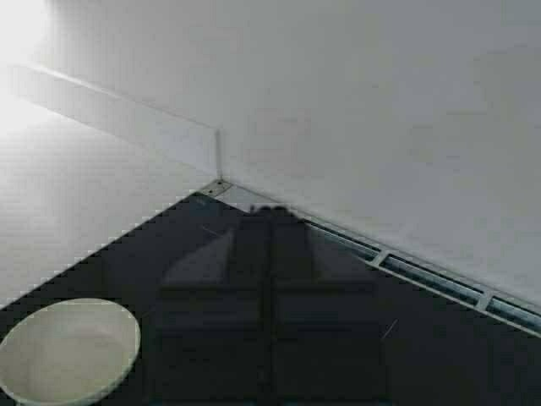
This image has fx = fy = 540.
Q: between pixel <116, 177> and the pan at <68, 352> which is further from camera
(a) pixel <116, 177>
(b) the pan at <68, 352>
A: (a)
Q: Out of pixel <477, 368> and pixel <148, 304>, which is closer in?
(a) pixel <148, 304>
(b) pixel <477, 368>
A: (b)
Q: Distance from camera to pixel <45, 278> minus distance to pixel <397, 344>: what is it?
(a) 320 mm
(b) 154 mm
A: (b)
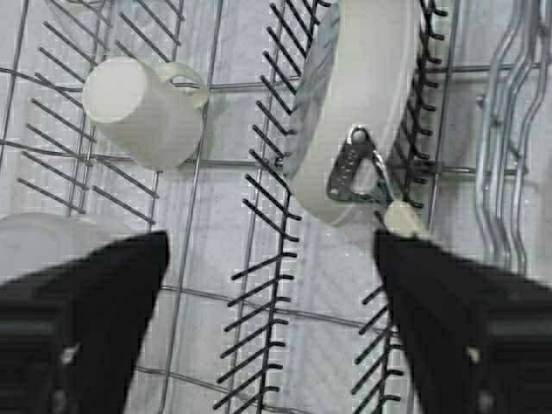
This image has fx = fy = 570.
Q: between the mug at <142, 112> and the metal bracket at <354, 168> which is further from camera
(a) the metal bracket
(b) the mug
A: (b)
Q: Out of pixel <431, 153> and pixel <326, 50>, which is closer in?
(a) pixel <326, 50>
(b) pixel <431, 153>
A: (a)
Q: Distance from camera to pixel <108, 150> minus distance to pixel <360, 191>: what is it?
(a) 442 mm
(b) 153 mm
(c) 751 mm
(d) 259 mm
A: (d)
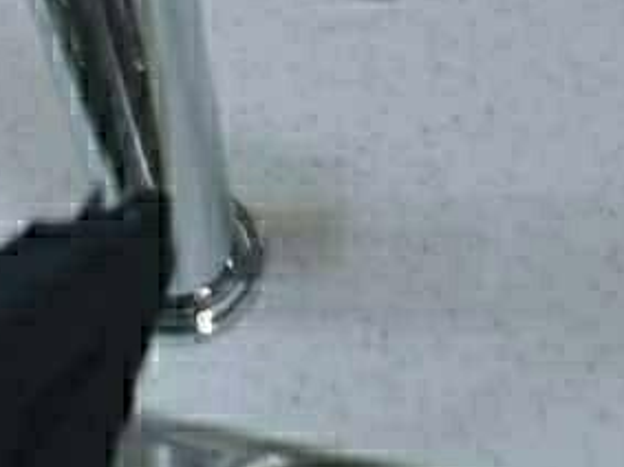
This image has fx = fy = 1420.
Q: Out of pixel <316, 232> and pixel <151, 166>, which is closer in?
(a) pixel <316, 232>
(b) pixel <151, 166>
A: (b)
